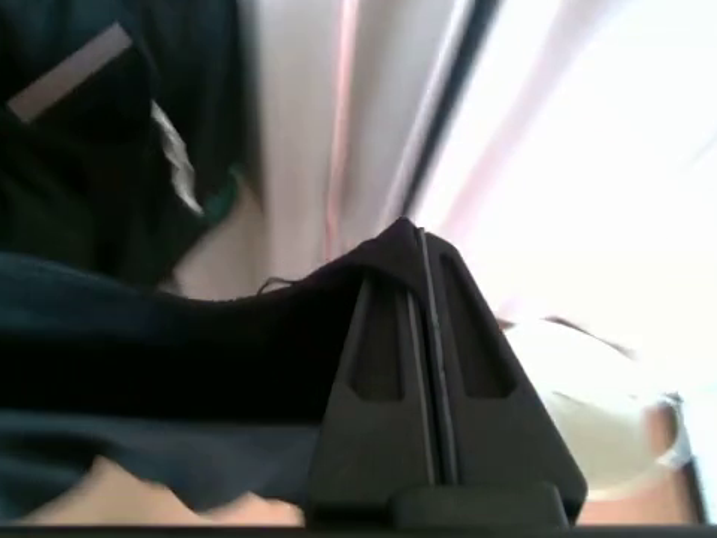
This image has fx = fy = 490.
(1) Pixel x=575, y=351 or pixel x=356, y=135: which one is nearer the camera?
Solution: Pixel x=356, y=135
(2) Pixel x=302, y=142 or pixel x=44, y=141: which one is nearer the camera?
Solution: Pixel x=44, y=141
(3) Pixel x=211, y=181 or pixel x=631, y=239: which one is nearer the camera?
Solution: Pixel x=211, y=181
(4) Distance of pixel x=487, y=130 from the lens in millimeters?
Solution: 701 mm
(5) How far is it from pixel x=211, y=181 over to pixel x=487, y=130 in millimeters?
Solution: 398 mm
(6) What is the Euclidean distance between pixel x=356, y=135 and pixel x=631, y=239 in millimeters?
Solution: 490 mm
(7) Taking depth into account, what's the distance between pixel x=302, y=142 and pixel x=44, y=141 in millimeters?
Solution: 374 mm
